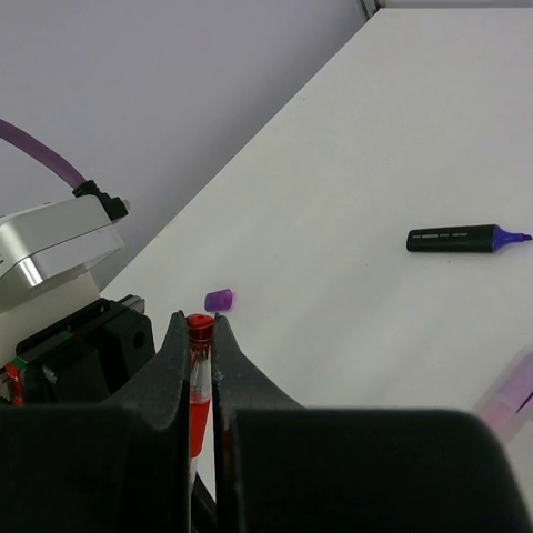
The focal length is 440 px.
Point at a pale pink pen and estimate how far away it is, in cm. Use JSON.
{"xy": [520, 391], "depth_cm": 29.8}
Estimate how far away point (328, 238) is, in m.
0.49
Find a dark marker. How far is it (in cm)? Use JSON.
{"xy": [464, 238], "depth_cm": 38.5}
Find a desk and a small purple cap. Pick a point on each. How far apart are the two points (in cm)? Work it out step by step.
Desk: pixel (389, 133), depth ≈ 53.1 cm
Small purple cap: pixel (219, 300), depth ≈ 51.8 cm
Difference across the image ≈ 29.2 cm
Depth difference = 53.1 - 51.8 = 1.3 cm
Total distance = sqrt(difference across the image^2 + depth difference^2) = sqrt(29.2^2 + 1.3^2) = 29.2 cm
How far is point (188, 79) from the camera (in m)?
0.68
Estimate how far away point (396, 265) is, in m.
0.43
